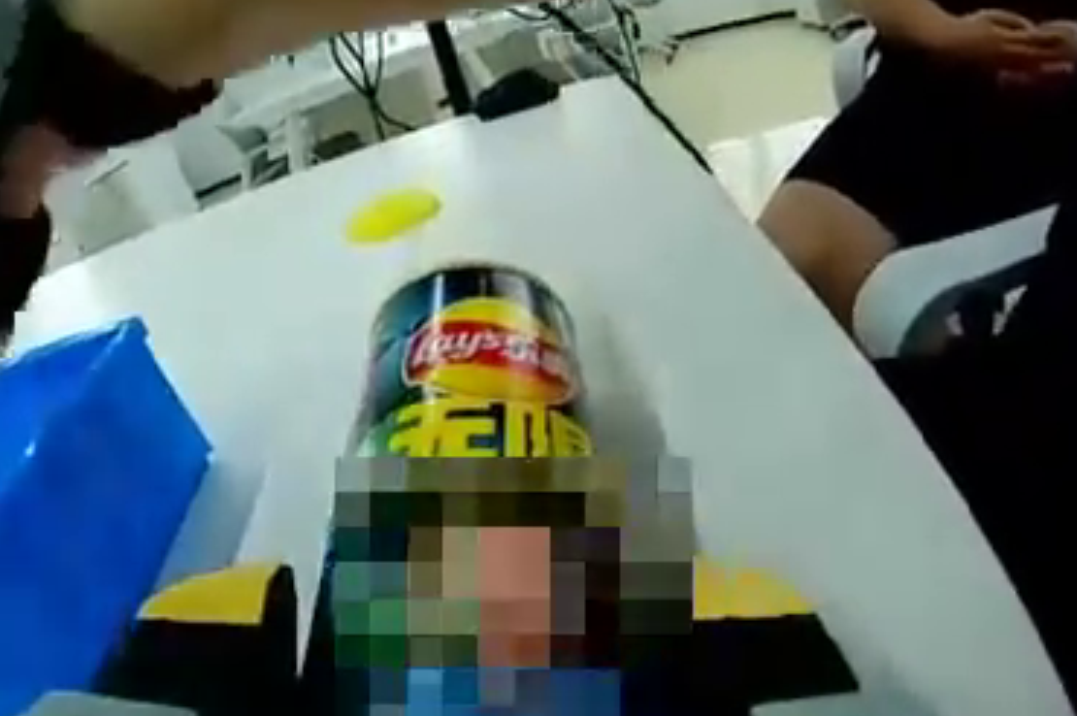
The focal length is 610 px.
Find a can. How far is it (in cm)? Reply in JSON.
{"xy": [473, 365], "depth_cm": 13.4}
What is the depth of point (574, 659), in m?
0.075
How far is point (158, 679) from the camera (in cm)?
6.2
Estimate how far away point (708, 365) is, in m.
0.209
